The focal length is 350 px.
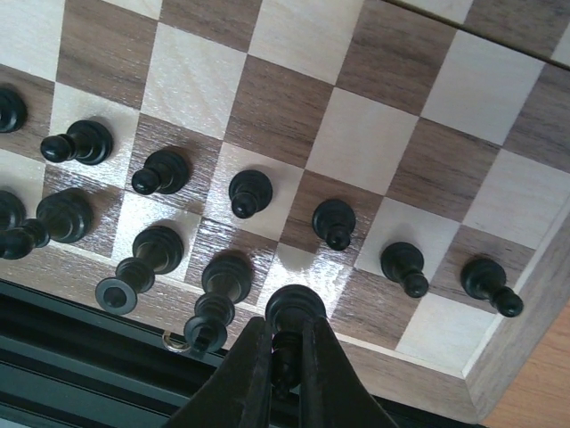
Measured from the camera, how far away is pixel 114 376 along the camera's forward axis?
18.8cm

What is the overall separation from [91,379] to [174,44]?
181 millimetres

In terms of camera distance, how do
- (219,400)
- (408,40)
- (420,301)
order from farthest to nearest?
(420,301) → (408,40) → (219,400)

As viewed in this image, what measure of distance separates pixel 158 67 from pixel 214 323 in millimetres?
85

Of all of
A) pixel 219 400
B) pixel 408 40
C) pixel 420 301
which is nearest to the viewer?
pixel 219 400

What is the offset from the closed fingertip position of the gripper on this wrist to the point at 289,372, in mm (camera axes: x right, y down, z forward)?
(0, 5, -11)

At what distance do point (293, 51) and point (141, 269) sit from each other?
8.6 cm

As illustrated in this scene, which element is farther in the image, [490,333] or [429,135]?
[490,333]

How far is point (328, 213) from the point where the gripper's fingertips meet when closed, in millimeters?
45

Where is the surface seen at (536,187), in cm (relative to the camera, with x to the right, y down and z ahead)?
(8.9, -0.9, 12.2)

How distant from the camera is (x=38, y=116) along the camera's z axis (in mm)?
124

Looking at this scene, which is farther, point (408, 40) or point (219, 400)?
point (408, 40)

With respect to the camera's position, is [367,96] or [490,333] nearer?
[367,96]

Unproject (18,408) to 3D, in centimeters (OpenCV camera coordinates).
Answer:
(-15.3, 11.2, 19.8)

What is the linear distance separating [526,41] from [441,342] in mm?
114

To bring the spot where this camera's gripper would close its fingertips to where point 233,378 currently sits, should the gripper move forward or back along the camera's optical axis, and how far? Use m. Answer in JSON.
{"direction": "back", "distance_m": 0.035}

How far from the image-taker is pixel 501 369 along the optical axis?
5.73 inches

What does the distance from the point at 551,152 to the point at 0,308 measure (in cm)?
27.4

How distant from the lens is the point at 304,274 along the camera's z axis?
5.39 inches

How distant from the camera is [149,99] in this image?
0.120m

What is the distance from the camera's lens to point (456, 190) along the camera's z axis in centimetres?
12.4

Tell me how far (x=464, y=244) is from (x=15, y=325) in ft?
0.753

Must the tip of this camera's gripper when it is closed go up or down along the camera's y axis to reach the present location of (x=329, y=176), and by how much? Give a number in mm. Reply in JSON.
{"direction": "up", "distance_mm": 47}

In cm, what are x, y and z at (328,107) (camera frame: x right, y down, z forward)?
(1.4, -3.6, 11.8)

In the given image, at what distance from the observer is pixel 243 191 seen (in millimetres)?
116

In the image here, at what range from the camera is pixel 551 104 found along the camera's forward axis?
4.50 inches

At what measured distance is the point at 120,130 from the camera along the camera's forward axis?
124 mm
